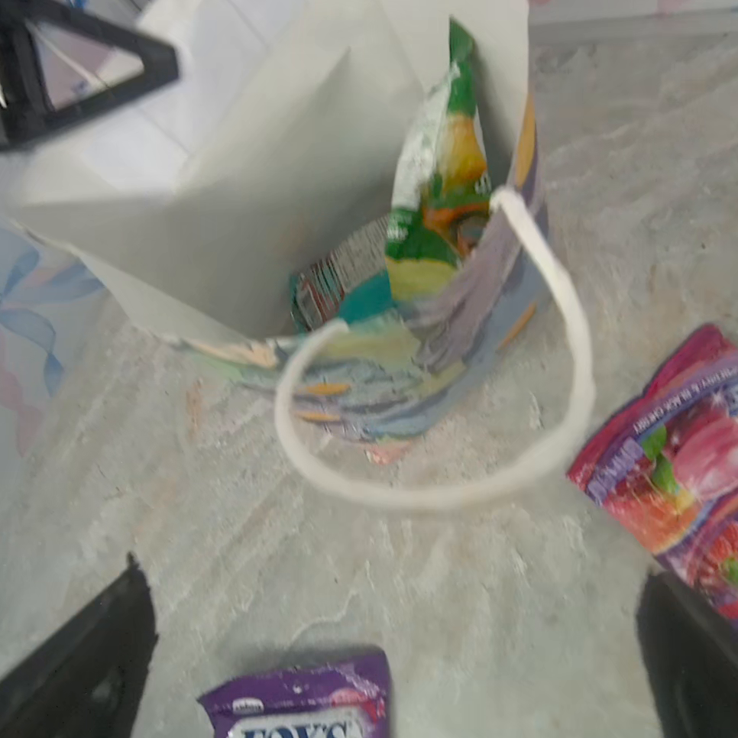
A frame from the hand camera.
Suppose the robot wants the bag at (200, 194) to leave its view as fast as possible. Should it rotate the camera left or right?
Right.
Measured horizontally, which side edge of the photo is a longer distance from the bag at (200, 194): left or right?
Right.
